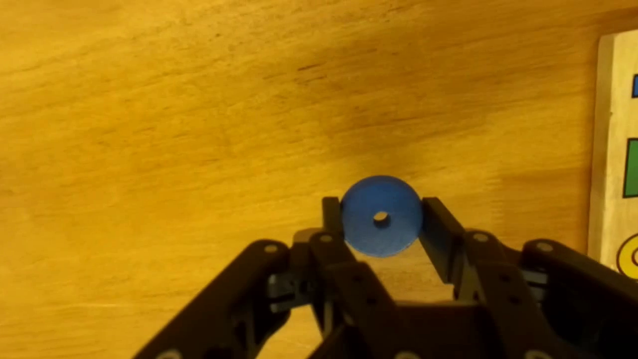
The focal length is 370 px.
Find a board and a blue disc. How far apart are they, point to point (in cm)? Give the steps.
Board: pixel (612, 248), depth ≈ 18.2 cm
Blue disc: pixel (380, 235), depth ≈ 16.4 cm
Difference in the image plane ≈ 11.8 cm
Depth difference = 18.2 - 16.4 = 1.8 cm
Total distance = √(difference in the image plane² + depth difference²) = √(11.8² + 1.8²) = 11.9 cm
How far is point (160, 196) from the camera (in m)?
0.21
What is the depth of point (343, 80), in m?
0.18
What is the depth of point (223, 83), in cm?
19.1
